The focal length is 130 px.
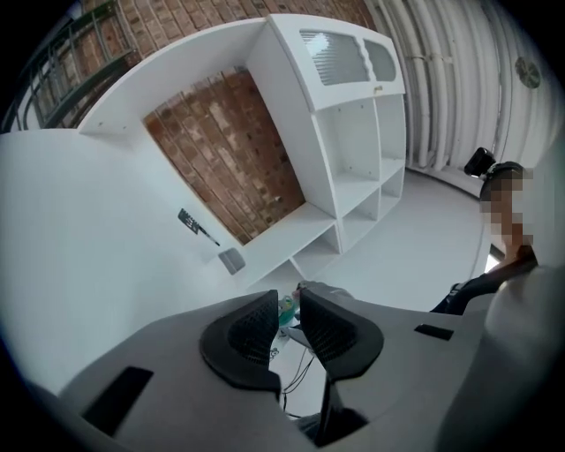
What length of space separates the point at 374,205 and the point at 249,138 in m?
0.77

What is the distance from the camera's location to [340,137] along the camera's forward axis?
2.011 feet

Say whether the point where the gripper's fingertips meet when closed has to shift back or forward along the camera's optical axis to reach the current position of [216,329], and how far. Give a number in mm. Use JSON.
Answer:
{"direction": "back", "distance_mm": 58}

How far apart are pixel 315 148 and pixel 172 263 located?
518mm

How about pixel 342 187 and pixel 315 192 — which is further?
pixel 342 187

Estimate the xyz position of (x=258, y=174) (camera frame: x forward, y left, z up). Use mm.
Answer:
(624, 138, 250)

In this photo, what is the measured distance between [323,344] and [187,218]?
56.7 centimetres

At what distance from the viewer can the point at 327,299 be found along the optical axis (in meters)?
0.08

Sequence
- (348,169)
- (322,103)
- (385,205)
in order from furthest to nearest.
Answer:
(385,205), (348,169), (322,103)

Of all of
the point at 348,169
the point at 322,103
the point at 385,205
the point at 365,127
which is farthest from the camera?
the point at 385,205

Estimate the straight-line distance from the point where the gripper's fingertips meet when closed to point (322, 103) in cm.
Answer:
42.0

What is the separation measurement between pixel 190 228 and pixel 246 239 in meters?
0.37

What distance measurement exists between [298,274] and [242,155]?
2.233ft

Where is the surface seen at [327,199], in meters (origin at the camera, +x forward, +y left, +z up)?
(0.527, -0.170, 0.104)

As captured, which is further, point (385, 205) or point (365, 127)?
point (385, 205)

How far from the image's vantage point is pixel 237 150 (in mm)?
526

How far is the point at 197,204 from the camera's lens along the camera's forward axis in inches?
19.06

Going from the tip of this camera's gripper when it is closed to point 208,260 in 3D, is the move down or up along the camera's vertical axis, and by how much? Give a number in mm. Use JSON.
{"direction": "down", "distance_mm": 77}

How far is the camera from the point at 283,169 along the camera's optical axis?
67.2 cm

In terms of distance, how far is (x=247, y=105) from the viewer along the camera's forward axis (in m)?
0.44

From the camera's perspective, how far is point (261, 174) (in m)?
0.63

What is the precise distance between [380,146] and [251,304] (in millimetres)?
1059

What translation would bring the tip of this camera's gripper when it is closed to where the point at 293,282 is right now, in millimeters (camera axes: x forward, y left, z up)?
(599, -32, -270)

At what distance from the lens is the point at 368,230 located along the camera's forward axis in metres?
0.77

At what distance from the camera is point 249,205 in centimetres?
68.4

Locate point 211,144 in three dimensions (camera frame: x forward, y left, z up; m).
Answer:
(0.464, 0.312, 0.338)

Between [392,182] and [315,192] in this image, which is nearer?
[315,192]
